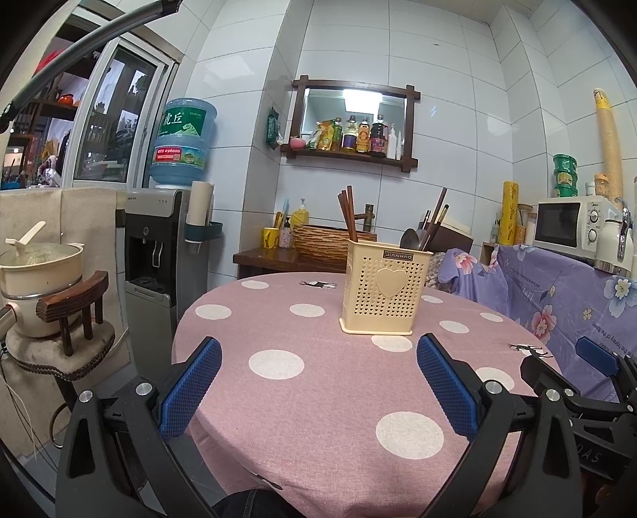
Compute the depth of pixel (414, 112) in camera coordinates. 116.2 centimeters.
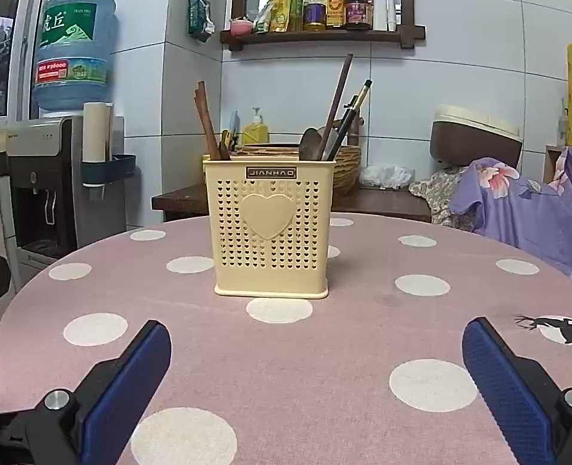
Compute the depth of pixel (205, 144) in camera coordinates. 131.7 centimeters.
